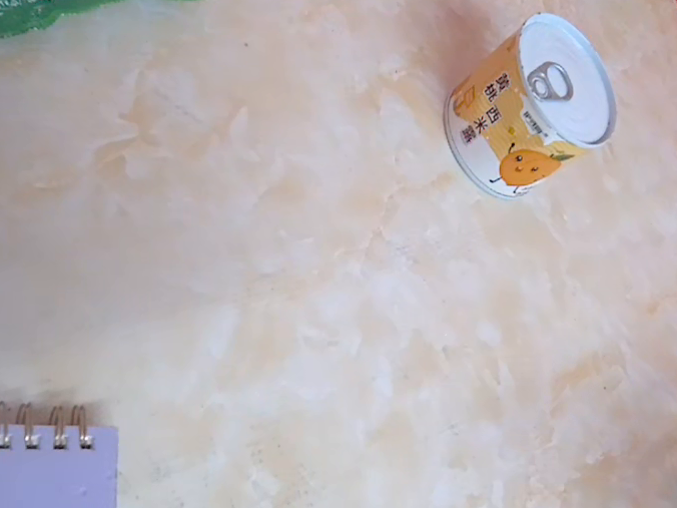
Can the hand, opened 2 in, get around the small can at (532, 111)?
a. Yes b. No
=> b. No
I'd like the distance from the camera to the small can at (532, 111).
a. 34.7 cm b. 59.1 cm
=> a. 34.7 cm
